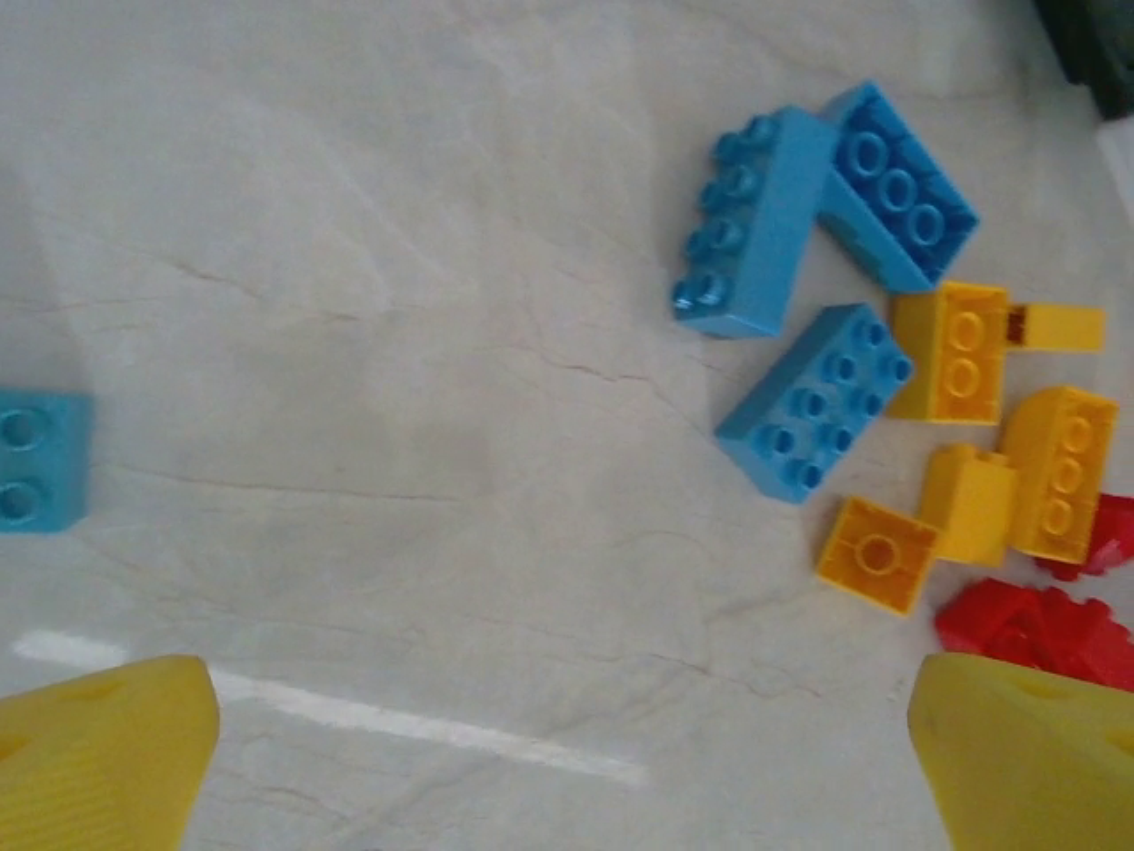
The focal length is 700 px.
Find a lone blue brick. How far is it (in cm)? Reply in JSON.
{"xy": [39, 456], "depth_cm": 15.4}
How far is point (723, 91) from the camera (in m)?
0.223
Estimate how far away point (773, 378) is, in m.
0.230
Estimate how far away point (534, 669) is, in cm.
21.9
